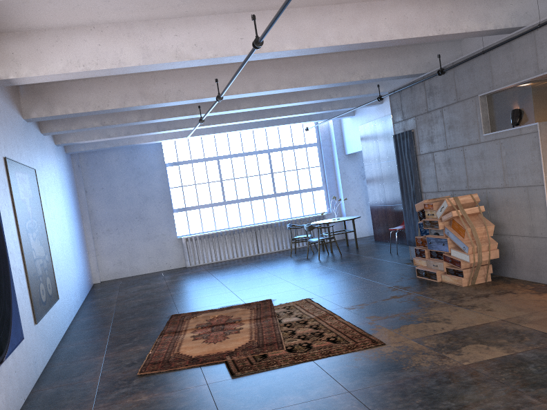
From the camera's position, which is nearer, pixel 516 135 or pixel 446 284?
pixel 516 135

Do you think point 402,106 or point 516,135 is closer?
point 516,135

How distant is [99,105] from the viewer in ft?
32.5

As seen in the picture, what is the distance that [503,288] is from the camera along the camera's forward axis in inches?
325

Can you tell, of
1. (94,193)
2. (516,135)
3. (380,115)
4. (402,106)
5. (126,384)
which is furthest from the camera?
(94,193)

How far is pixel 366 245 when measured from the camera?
52.3ft

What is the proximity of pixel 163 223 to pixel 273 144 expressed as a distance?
3.99 metres

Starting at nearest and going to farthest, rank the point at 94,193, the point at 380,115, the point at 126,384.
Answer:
1. the point at 126,384
2. the point at 380,115
3. the point at 94,193

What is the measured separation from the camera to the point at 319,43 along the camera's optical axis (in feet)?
25.4

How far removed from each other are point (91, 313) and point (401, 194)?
254 inches

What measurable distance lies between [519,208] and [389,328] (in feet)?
9.52

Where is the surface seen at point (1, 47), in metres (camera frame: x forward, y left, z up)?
(6.93, 3.02, 1.74)

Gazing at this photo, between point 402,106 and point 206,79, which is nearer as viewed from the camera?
point 206,79

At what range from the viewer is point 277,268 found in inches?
549

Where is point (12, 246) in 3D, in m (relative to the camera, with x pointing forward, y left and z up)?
(7.11, 3.03, -0.49)

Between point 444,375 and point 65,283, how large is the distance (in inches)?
310

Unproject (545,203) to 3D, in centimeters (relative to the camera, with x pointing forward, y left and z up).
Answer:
(795, -354, 2)

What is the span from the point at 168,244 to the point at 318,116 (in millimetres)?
5512

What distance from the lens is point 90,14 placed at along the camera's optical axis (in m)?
6.77

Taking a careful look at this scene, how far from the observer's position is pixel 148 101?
10.1 metres

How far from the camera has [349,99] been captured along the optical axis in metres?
14.8

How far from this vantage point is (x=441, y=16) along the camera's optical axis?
810 centimetres

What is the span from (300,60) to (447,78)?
249cm
